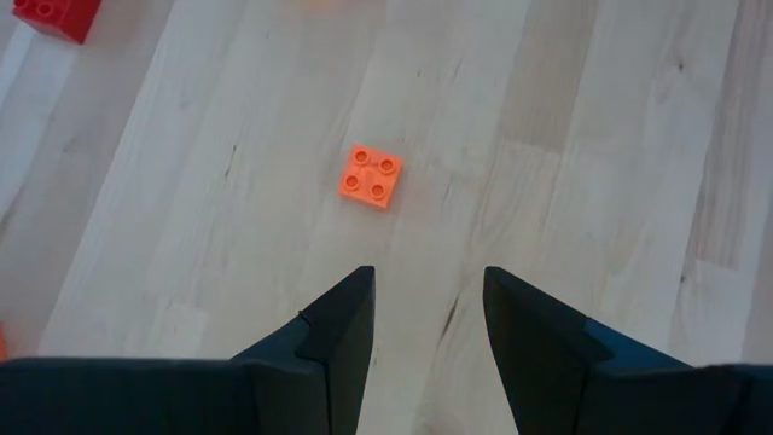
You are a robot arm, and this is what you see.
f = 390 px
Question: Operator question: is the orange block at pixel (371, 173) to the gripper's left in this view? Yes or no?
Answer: Yes.

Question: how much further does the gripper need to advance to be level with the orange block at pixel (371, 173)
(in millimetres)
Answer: ~134 millimetres.

